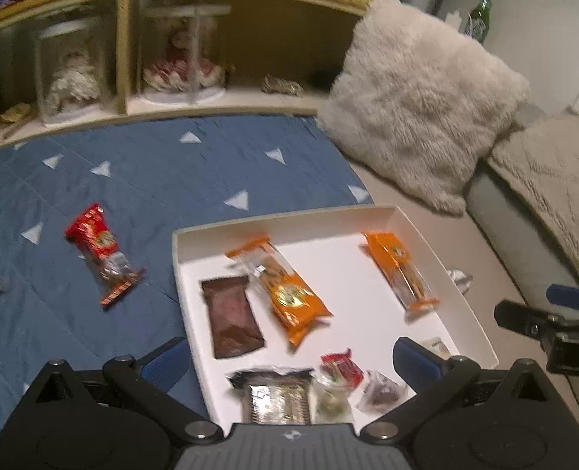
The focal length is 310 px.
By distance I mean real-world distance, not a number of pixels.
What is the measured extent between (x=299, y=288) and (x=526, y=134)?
1.904 ft

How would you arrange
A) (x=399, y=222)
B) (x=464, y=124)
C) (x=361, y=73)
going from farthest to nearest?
(x=361, y=73) → (x=464, y=124) → (x=399, y=222)

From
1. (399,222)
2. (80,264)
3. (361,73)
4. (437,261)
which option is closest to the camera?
(80,264)

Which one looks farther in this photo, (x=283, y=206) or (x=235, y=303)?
(x=283, y=206)

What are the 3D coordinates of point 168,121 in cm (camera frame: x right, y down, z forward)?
(-23.0, -22.2, 52.9)

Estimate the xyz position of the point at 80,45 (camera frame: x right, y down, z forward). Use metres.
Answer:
(-0.405, -0.388, 0.412)

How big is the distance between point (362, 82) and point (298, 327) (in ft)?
1.530

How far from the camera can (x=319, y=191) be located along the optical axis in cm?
49.1

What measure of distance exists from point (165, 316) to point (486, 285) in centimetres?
52.6

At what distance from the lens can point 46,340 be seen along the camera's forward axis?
0.240 meters

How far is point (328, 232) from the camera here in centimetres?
42.8

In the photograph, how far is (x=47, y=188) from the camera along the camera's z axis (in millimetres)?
360

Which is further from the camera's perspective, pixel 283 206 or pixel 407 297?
pixel 283 206

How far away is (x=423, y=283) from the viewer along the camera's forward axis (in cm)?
38.2

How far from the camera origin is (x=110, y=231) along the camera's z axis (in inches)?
13.78

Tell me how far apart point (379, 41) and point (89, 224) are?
0.571 metres

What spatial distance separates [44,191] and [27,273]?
146 millimetres

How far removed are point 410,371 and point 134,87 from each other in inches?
28.09

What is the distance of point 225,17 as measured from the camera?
0.522 meters

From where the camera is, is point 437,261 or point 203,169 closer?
point 437,261

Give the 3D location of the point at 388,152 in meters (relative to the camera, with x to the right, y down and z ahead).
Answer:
(0.185, -0.160, 0.548)

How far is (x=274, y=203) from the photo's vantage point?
451 mm

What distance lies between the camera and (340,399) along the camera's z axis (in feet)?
0.864
